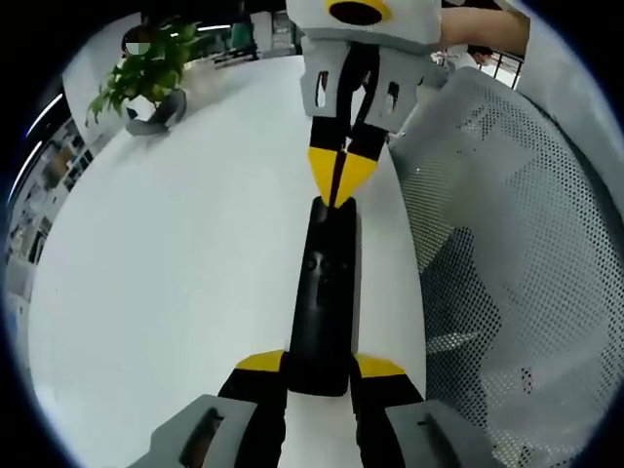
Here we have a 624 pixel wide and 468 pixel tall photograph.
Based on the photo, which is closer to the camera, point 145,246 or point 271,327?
point 271,327

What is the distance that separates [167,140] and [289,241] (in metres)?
0.39

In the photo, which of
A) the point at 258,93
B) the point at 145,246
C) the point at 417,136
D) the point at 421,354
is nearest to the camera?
the point at 421,354

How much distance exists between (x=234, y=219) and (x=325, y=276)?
107mm

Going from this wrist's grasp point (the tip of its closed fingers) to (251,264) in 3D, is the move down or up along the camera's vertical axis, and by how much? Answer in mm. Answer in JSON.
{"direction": "up", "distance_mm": 39}

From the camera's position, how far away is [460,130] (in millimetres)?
164

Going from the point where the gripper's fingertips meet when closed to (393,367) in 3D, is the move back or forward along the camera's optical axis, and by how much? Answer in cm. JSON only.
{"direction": "back", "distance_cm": 4.0}

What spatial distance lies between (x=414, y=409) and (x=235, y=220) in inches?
7.59

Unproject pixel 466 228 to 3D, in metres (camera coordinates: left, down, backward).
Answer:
(-0.149, -0.023, -0.177)

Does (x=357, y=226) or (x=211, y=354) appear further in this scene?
(x=357, y=226)

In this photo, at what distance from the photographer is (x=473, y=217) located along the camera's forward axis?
0.17 m

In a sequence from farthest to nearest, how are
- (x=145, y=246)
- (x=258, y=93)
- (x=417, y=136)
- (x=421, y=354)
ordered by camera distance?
(x=258, y=93) > (x=417, y=136) > (x=145, y=246) > (x=421, y=354)

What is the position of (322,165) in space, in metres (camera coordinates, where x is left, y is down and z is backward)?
(0.000, -0.059, -0.134)

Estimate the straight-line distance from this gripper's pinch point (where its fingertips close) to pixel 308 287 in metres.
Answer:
0.03

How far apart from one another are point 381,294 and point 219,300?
0.12 m

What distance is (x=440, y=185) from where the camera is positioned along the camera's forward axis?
20.1 centimetres

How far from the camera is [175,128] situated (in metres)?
0.32

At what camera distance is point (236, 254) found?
164mm

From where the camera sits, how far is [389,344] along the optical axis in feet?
0.42

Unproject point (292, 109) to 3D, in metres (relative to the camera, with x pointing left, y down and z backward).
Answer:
(0.055, -0.251, -0.304)

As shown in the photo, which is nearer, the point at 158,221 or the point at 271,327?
the point at 271,327

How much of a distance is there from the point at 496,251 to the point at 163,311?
30.9 cm

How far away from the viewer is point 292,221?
18.0 cm

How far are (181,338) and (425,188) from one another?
0.29 meters

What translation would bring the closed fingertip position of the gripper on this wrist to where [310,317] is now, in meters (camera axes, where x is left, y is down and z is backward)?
(0.005, -0.008, -0.002)

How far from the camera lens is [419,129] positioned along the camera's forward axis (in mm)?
210

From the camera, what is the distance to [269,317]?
13.9 cm
